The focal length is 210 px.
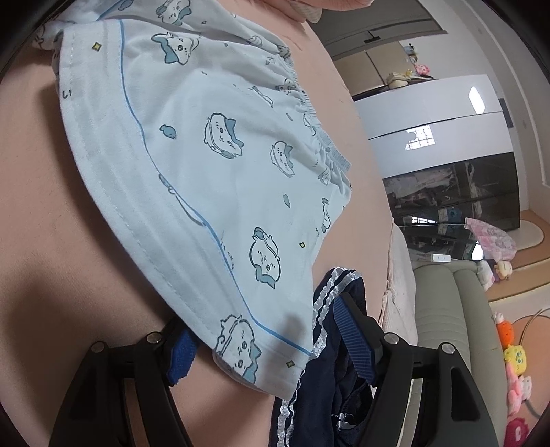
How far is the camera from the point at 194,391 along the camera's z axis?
0.083m

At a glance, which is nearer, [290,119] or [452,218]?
[290,119]

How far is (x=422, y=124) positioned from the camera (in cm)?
121.8

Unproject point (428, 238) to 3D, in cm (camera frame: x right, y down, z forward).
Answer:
(132.5, 4.1, 151.8)

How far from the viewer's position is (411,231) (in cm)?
160.2

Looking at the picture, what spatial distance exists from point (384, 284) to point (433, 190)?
4.486 ft

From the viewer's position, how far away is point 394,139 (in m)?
1.409

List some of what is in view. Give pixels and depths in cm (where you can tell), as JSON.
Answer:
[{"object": "grey sofa", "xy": [447, 309], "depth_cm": 71.0}, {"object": "shorts", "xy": [206, 172]}]

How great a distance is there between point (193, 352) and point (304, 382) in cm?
12.0

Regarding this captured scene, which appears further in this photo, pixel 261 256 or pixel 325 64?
pixel 325 64

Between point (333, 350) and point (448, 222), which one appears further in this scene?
point (448, 222)

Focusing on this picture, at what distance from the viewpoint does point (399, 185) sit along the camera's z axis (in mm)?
1539

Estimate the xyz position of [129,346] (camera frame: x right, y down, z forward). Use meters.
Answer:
(-0.058, 0.044, 0.059)

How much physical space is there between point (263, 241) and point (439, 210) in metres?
1.867

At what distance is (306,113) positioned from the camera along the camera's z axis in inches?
10.36

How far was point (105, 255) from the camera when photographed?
6.5 centimetres

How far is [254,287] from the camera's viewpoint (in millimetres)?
128

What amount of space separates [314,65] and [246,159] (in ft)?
1.844
